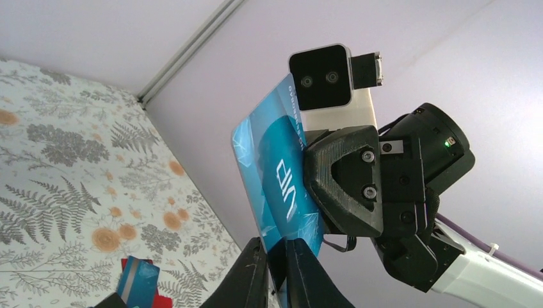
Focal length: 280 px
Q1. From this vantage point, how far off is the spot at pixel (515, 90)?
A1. It's roughly 566 mm from the lens.

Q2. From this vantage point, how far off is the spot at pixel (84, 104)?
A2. It's roughly 574 mm from the lens.

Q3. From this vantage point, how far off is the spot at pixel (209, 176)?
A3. It's roughly 771 mm from the lens.

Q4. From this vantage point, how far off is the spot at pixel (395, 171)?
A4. It's roughly 178 mm from the lens.

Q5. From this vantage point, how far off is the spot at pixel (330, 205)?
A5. It's roughly 128 mm from the lens.

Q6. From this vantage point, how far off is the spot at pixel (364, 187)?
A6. It's roughly 162 mm from the lens.

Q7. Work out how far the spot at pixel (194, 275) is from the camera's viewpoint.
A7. I'd say 499 mm.

